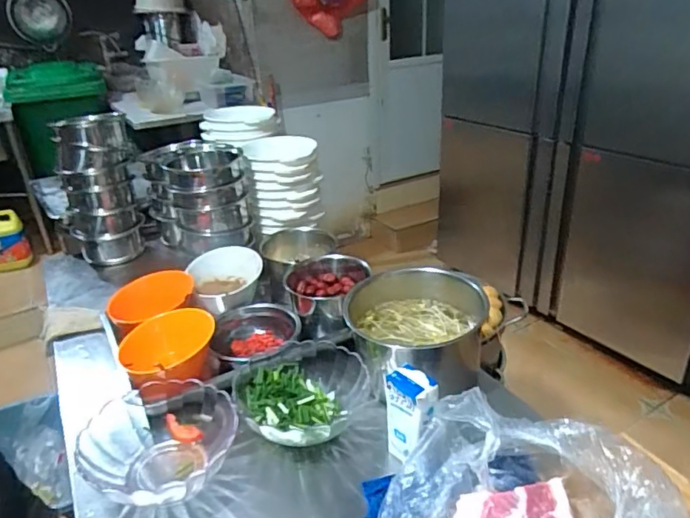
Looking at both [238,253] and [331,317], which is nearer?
[331,317]

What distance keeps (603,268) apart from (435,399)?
5.526 feet

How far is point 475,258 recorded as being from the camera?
218.9 centimetres

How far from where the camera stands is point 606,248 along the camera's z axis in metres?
2.047

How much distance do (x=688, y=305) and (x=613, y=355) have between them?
0.330 metres

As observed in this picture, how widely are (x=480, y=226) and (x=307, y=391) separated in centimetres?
142.4

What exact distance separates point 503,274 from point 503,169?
534 millimetres

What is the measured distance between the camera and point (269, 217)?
1.231 meters

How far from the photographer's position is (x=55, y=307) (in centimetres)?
117.9

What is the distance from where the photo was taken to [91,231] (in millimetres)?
1353

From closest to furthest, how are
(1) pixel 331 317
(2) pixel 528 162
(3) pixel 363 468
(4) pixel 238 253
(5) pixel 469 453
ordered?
(5) pixel 469 453
(3) pixel 363 468
(1) pixel 331 317
(4) pixel 238 253
(2) pixel 528 162

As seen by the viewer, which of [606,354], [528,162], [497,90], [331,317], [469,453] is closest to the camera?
[469,453]

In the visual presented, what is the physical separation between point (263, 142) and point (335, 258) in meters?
0.406

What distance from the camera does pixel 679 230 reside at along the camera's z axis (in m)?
1.916

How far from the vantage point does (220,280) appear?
1.126m

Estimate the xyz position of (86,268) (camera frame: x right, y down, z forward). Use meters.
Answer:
(-0.661, 0.024, 1.347)

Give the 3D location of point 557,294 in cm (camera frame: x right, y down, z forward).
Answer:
(87.0, 14.7, 215.6)

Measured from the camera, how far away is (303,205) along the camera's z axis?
120.8 centimetres

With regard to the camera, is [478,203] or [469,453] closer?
[469,453]

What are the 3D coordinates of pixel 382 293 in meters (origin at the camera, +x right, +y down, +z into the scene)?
(0.067, 0.061, 0.941)

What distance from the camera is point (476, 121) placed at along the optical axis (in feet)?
5.445

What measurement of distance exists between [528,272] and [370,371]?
1504 mm

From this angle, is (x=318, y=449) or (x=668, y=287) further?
(x=668, y=287)
